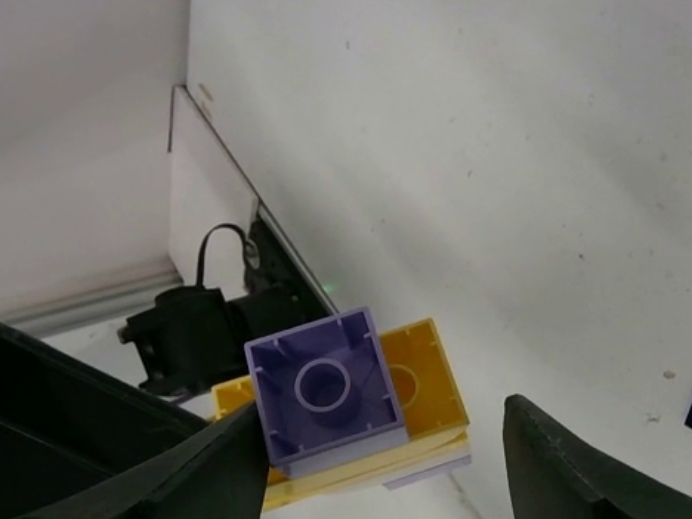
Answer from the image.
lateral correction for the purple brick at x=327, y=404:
1.5 cm to the left
